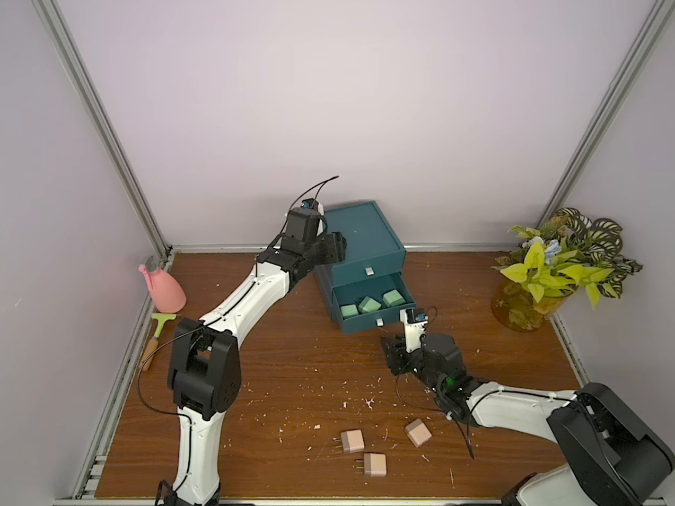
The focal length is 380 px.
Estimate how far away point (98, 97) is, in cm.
89.8
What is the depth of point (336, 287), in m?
0.942
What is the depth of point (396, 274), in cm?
98.3
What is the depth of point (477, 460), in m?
0.830
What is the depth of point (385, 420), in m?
0.882
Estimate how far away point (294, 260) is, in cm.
70.1
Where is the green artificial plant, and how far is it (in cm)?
(571, 250), 87.1 cm
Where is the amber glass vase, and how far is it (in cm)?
(533, 295), 80.2 cm
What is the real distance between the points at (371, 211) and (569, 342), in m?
0.662
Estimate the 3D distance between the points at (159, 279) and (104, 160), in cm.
33.3
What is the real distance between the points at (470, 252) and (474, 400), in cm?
68.5
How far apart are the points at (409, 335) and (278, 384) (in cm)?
35.2
